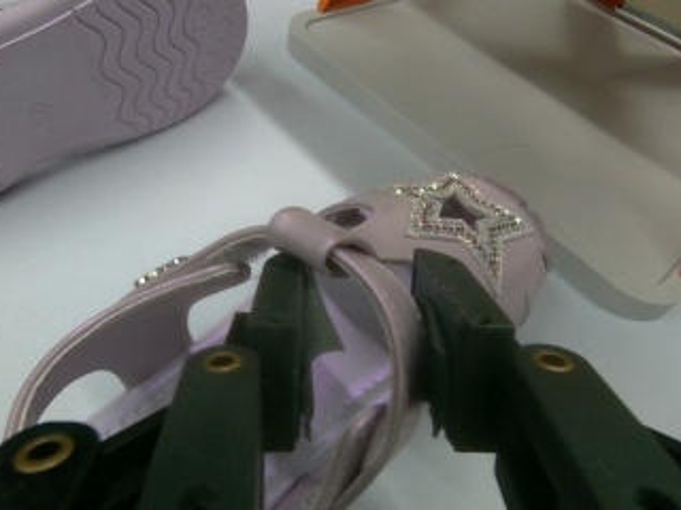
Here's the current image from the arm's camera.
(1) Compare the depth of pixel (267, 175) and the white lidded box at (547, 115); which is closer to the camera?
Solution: pixel (267, 175)
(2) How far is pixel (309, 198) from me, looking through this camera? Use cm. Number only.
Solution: 20.1
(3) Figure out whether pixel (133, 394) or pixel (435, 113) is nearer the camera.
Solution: pixel (133, 394)
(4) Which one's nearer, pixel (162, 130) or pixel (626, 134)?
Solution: pixel (162, 130)
